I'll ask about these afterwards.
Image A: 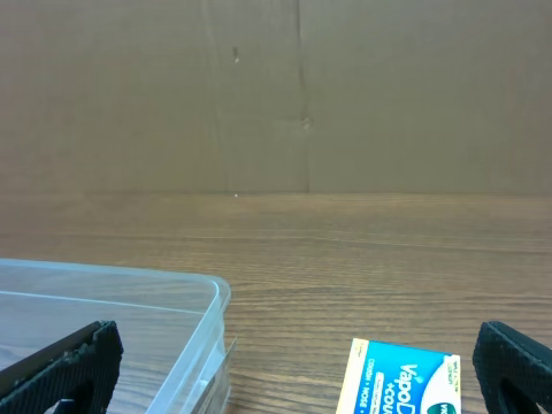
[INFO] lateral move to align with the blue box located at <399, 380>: 76 millimeters right.
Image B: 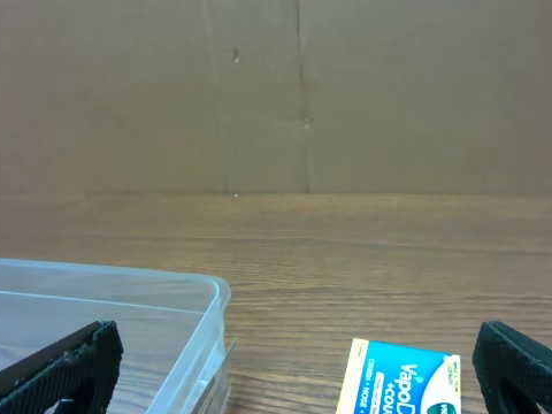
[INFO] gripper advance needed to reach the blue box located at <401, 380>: 118 millimeters.
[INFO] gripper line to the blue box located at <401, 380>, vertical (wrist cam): 152 millimeters down.
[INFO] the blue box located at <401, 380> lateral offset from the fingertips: 77 millimeters right.
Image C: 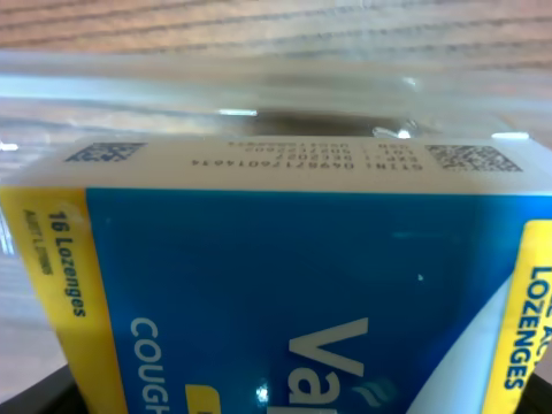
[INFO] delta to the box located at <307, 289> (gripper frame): 3 millimeters right / 38 millimeters up / 28 millimeters back.
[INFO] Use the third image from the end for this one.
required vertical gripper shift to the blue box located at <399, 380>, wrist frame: 152 millimeters down.
